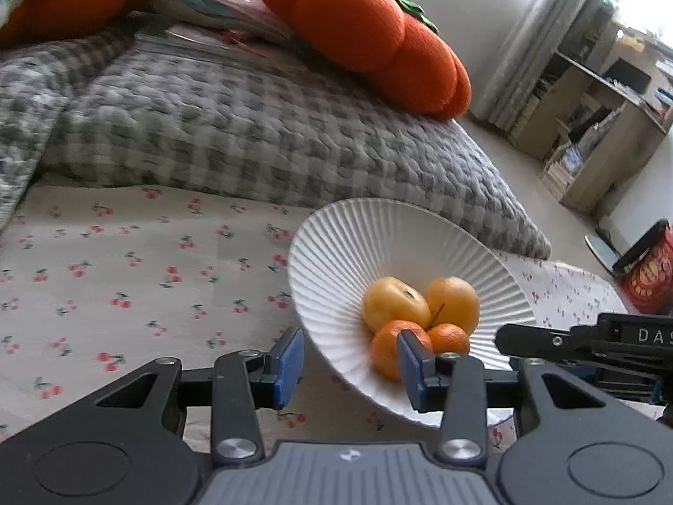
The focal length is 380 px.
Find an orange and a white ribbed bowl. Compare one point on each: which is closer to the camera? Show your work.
Orange: at (453, 301), depth ≈ 26.9 cm
White ribbed bowl: at (354, 243), depth ≈ 30.7 cm
Compare the depths: 26.9 < 30.7
Closer: orange
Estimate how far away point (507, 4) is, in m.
1.88
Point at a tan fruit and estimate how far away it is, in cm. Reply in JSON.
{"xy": [387, 301], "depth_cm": 25.0}
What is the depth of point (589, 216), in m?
1.89
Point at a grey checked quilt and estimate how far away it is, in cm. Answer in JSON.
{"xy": [115, 112], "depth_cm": 26.4}
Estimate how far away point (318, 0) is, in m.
0.35
